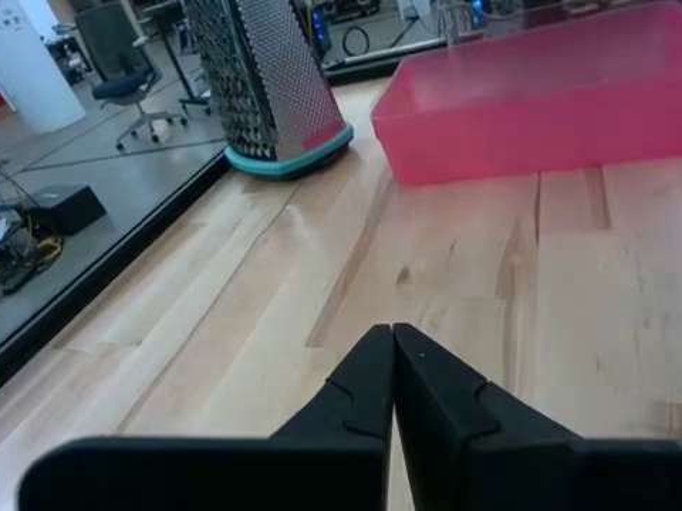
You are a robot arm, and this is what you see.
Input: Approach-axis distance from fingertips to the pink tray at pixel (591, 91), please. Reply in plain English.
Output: 23.8 centimeters from the fingertips.
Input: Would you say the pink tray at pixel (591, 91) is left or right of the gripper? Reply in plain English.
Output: It's right for the pink tray at pixel (591, 91).
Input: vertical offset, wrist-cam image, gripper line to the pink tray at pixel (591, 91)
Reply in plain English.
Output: Estimate: 5.7 centimeters up.
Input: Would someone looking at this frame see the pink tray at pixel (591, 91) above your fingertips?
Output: Yes.
